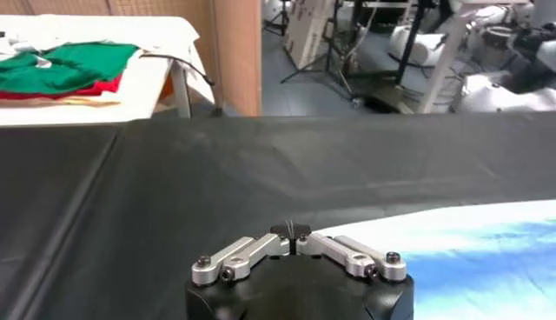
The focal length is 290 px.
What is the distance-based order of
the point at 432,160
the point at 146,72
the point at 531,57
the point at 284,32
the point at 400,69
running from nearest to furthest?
1. the point at 432,160
2. the point at 146,72
3. the point at 531,57
4. the point at 400,69
5. the point at 284,32

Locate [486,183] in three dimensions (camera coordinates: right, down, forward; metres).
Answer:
(0.272, 0.028, 0.369)

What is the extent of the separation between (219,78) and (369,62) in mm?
1620

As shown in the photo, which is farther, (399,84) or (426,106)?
(399,84)

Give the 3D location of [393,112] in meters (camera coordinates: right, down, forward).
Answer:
(0.814, -0.344, 2.021)

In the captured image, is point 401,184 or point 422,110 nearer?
point 401,184

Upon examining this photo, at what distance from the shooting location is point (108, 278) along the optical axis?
10.06 inches

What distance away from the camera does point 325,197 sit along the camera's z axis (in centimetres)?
33.9

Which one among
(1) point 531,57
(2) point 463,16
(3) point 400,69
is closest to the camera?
(2) point 463,16

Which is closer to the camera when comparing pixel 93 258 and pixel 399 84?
pixel 93 258

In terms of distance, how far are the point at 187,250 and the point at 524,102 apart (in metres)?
2.090

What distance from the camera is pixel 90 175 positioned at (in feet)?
1.142

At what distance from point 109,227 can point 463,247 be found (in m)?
0.360

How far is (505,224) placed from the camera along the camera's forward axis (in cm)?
30.5

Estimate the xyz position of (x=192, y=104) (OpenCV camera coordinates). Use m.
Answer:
(-0.573, -0.374, 1.896)

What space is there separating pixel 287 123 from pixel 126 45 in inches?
16.06

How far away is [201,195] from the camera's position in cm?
33.4

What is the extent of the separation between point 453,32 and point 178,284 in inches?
69.53

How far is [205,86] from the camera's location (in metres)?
1.040

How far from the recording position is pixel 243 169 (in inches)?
14.54

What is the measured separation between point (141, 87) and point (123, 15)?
106.5cm

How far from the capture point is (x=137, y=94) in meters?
0.502

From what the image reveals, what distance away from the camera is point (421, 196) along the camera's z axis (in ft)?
1.136
